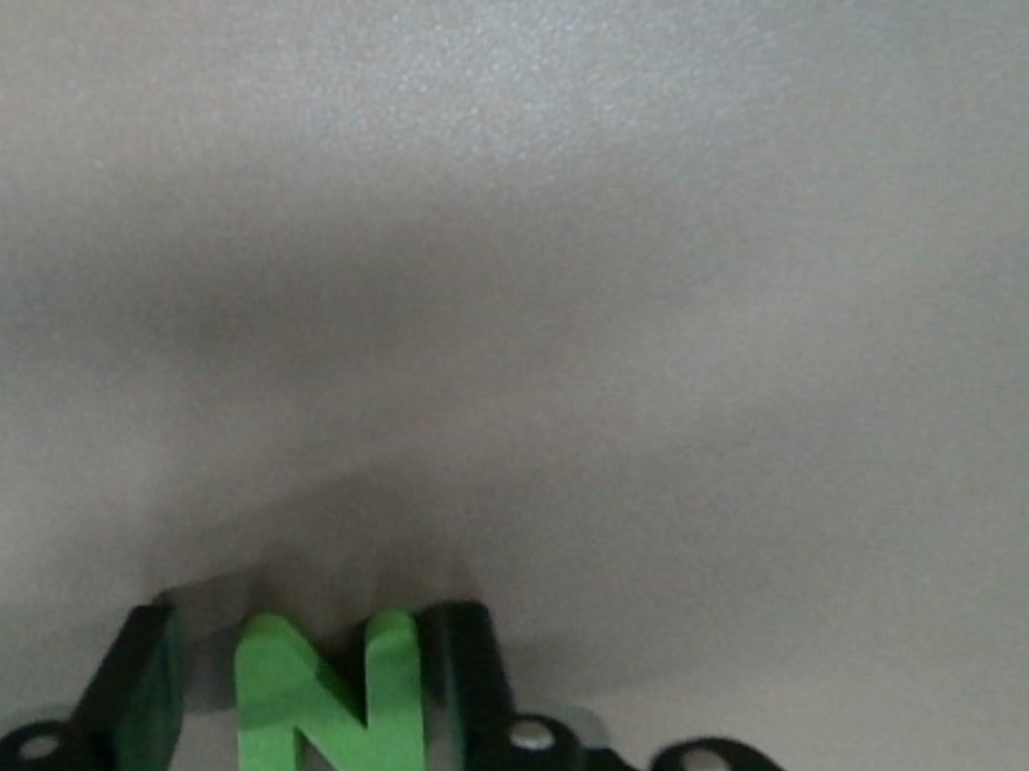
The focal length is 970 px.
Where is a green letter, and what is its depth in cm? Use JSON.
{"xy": [294, 694], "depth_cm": 14.9}
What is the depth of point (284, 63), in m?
0.141
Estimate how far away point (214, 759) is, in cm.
15.6
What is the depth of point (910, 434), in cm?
14.6
